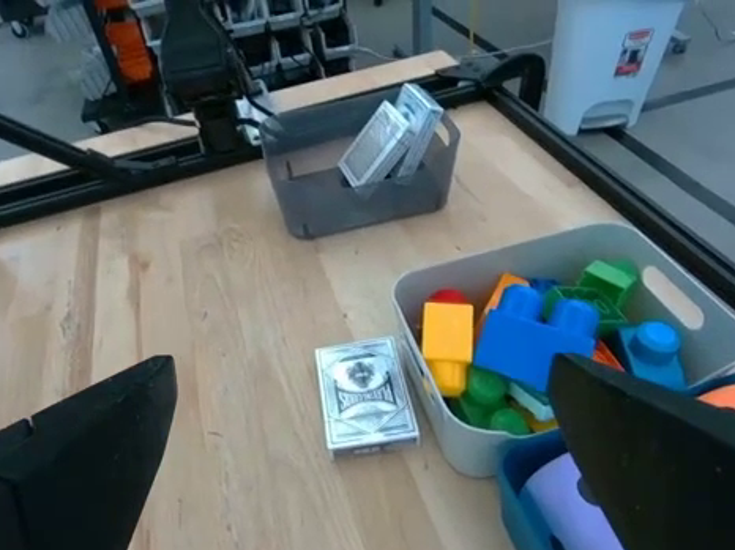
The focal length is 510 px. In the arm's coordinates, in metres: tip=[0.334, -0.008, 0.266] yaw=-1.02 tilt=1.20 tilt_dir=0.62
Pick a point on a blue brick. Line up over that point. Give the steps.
Blue brick: pixel (647, 344)
Going straight down, the gripper lands: below the image
Error right in the image ~ 0.178 m
Error up in the image ~ 0.157 m
Image right, in the arm's axes = (cos(yaw), sin(yaw)) = (cos(-1.02), sin(-1.02)) = (0.523, -0.852)
Image up, in the arm's axes = (-sin(yaw), cos(yaw)) = (0.852, 0.523)
Move = error right * image right + error up * image up = 0.178 * (0.523, -0.852) + 0.157 * (0.852, 0.523) = (0.227, -0.070) m
New position = tip + move = (0.334, -0.008) + (0.227, -0.070) = (0.561, -0.078) m
Length of the move = sqrt(0.227**2 + (-0.070)**2) = 0.238 m
Lined up to begin with (within 0.02 m)? 0.238 >= 0.02, so no
